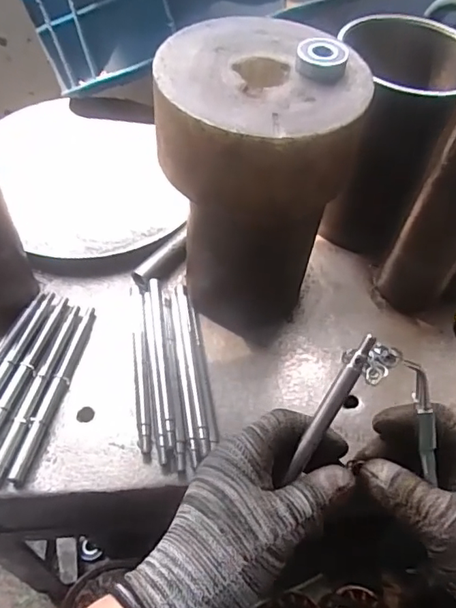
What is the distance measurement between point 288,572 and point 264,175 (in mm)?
641

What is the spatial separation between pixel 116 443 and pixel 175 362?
0.082m

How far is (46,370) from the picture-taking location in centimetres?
43.8

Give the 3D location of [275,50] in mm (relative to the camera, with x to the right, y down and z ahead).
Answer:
(34, -179, 369)

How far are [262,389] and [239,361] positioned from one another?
33mm

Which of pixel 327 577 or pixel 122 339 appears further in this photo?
pixel 327 577

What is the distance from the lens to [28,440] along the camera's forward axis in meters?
0.401

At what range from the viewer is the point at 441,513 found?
28.3 centimetres

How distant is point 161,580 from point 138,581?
0.014 m

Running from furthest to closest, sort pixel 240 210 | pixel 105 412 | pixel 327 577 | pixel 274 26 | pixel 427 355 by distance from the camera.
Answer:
pixel 327 577 > pixel 427 355 > pixel 105 412 > pixel 274 26 > pixel 240 210

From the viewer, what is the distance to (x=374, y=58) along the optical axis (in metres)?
0.511

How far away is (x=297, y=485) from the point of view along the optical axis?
30.5 centimetres

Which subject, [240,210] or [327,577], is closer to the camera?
[240,210]

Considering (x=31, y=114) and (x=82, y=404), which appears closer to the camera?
(x=82, y=404)

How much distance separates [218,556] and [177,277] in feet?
0.958

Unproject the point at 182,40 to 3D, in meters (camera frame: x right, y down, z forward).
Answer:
(-0.032, -0.186, 0.369)

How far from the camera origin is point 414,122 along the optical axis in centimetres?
47.7

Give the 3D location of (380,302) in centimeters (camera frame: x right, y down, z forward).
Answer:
(15.2, -0.1, 52.1)

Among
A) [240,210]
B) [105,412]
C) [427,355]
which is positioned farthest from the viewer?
[427,355]

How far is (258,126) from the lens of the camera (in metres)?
0.314

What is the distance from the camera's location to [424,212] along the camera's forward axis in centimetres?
44.2

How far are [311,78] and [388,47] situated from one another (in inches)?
8.10

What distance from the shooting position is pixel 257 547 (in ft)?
0.910
